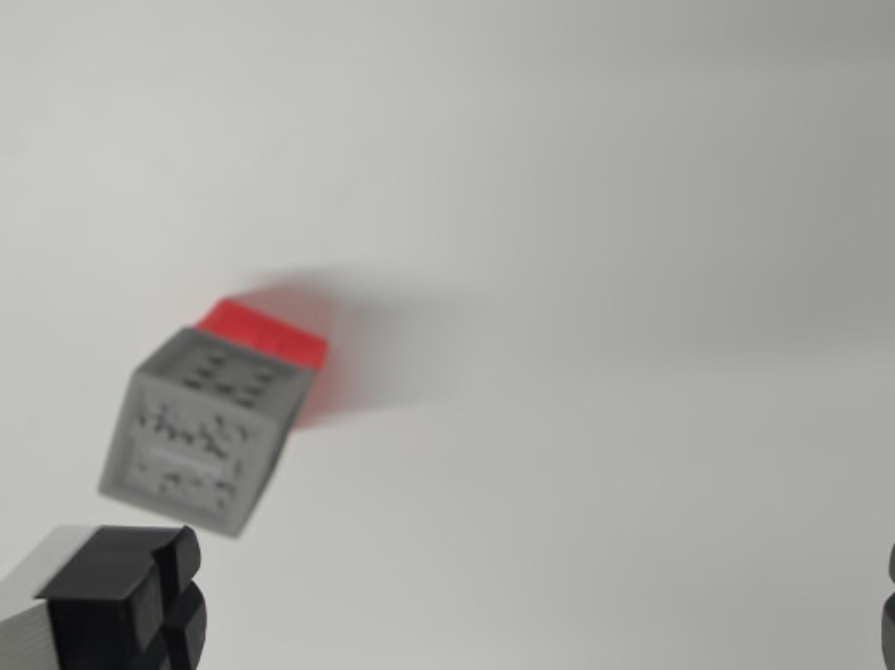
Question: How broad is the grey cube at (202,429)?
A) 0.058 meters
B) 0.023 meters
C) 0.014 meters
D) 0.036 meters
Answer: A

